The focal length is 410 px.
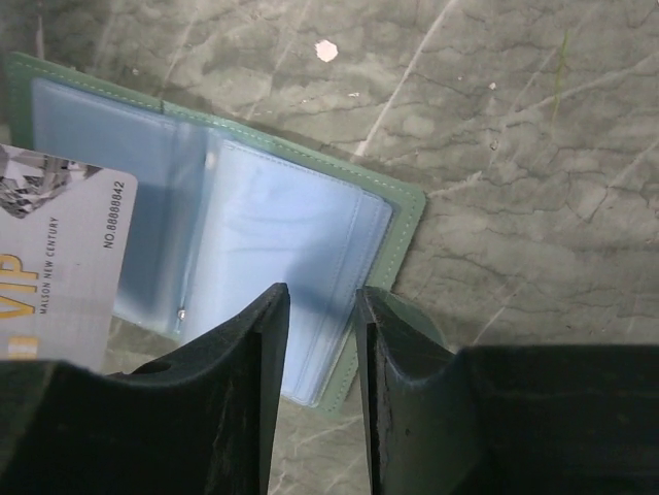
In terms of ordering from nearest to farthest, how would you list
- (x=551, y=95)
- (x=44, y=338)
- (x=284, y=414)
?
(x=551, y=95)
(x=44, y=338)
(x=284, y=414)

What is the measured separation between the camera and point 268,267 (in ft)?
0.50

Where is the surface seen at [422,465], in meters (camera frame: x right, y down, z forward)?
(0.011, 0.027, 0.049)

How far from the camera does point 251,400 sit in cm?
8.4

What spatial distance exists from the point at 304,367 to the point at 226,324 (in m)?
0.07

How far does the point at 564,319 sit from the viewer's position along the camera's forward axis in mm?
144

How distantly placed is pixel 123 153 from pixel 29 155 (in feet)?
0.10

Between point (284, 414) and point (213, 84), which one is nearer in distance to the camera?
point (213, 84)

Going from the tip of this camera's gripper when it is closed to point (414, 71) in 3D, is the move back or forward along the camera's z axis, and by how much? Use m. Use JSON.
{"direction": "back", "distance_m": 0.019}

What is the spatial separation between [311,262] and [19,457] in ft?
0.40

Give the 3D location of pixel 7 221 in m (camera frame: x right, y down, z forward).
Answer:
(-0.104, -0.007, 0.126)

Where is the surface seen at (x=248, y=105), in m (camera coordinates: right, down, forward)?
(-0.032, -0.051, 0.147)

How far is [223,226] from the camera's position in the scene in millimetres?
152

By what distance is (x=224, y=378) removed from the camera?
0.07 meters

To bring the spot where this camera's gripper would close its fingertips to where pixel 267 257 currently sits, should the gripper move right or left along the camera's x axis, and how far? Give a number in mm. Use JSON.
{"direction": "left", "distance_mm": 23}

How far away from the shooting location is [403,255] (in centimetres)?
14.8

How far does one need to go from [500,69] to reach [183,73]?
0.364 ft

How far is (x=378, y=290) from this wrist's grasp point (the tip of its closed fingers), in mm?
18

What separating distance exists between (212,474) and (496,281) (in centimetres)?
11.4

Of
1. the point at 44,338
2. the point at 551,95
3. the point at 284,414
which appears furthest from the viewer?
the point at 284,414

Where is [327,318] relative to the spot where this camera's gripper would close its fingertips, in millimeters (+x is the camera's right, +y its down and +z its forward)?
(-1, 12, 8)

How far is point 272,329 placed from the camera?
110 millimetres

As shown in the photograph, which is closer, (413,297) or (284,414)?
(413,297)

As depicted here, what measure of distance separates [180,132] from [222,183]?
0.92 inches

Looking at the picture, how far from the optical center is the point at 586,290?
0.14m

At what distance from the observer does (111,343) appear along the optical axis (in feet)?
0.66

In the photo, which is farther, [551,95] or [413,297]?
[413,297]
